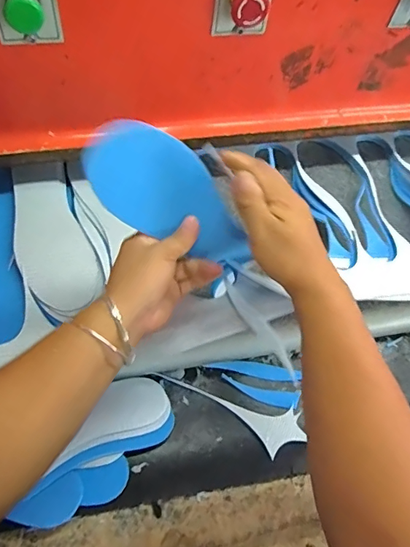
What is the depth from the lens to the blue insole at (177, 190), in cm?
42.8
